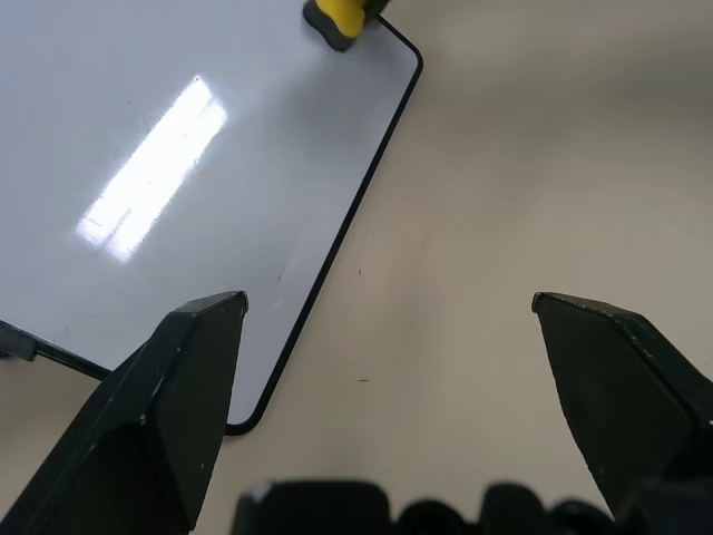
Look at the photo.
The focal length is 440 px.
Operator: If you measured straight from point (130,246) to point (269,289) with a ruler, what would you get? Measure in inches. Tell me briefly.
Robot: Between point (130,246) and point (269,289), the distance is 2.4 in.
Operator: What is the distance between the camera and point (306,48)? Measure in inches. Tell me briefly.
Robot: From the viewpoint of this photo, point (306,48) is 9.7 in away.
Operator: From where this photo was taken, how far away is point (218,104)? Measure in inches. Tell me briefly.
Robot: From the lens, point (218,104) is about 8.4 in away.
